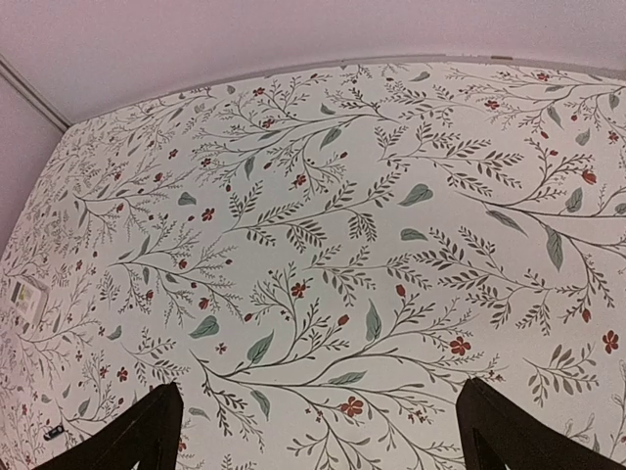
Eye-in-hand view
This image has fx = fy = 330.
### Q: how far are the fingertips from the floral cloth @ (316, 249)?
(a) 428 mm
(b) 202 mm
b

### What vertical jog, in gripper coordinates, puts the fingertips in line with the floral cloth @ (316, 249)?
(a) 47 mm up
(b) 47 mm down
b

